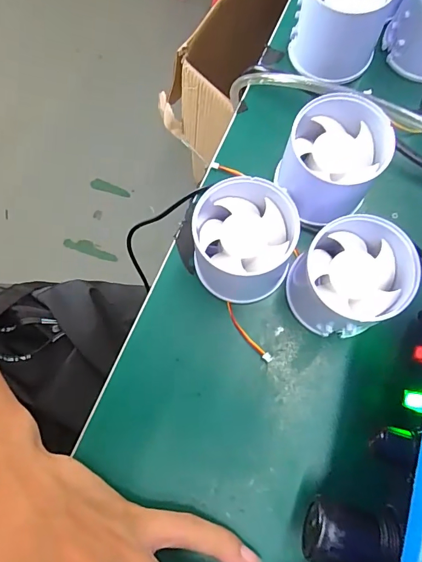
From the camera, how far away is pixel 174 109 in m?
0.84

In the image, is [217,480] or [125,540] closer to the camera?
[125,540]

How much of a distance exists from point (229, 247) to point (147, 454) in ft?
0.40

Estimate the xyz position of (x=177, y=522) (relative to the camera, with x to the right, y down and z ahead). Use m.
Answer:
(-0.016, 0.120, 0.204)

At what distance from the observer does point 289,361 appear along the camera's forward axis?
233mm

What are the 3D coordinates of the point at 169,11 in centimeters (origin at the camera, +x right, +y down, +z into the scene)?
(-13.5, -86.8, 132.5)

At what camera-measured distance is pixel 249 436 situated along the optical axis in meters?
0.22

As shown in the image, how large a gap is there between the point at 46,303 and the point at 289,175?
29.1 centimetres

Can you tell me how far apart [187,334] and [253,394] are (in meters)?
0.05

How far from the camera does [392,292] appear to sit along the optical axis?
200 mm

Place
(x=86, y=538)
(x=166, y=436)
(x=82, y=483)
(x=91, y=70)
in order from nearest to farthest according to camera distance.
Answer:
(x=86, y=538)
(x=82, y=483)
(x=166, y=436)
(x=91, y=70)

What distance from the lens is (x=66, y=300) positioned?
40.9cm

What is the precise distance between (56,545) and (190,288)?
0.14 metres

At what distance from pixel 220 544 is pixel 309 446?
0.07 m

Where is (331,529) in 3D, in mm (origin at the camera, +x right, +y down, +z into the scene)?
(52, 108, 178)

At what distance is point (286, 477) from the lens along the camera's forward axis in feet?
0.72

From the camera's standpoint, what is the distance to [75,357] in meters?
0.38

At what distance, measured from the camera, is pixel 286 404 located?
227 mm

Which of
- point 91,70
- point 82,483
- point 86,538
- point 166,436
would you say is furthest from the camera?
point 91,70

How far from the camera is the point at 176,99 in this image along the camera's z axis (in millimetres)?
800

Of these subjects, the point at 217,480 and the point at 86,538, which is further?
the point at 217,480

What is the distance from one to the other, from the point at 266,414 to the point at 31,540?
124 millimetres

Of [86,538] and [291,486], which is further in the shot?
[291,486]
